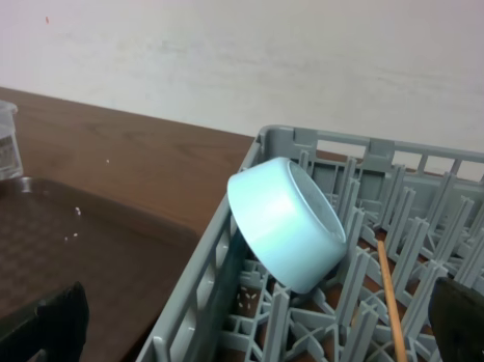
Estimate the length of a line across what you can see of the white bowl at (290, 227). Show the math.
Actual size ~ 10.1 cm
Edges: (251, 168), (323, 276)
Size in pixels = sqrt((323 - 251)**2 + (276 - 168)**2) = 130 px
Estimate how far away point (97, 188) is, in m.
0.457
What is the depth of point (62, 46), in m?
0.708
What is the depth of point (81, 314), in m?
0.091
